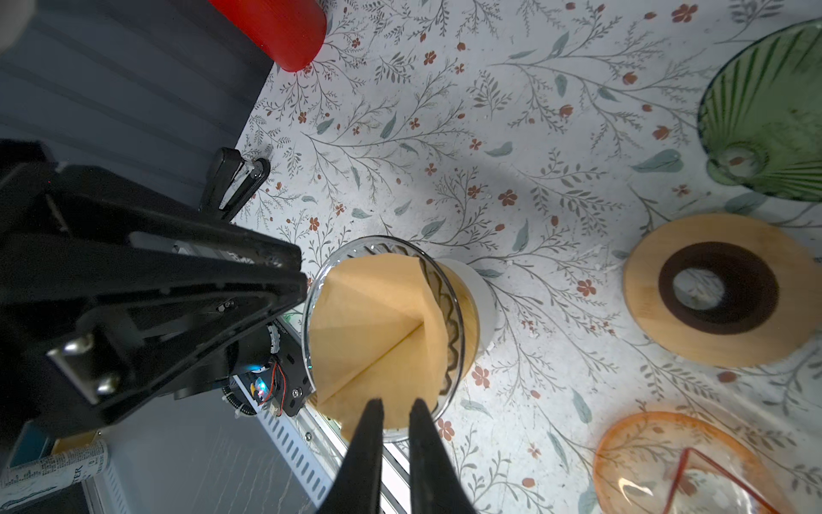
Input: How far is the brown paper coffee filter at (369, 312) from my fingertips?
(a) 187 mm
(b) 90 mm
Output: (b) 90 mm
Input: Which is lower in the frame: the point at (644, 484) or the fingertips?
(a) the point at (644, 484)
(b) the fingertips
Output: (a) the point at (644, 484)
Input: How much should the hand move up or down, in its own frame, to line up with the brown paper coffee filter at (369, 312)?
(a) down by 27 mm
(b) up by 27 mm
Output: (a) down by 27 mm
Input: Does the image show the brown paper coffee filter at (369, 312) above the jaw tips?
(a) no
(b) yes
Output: (b) yes
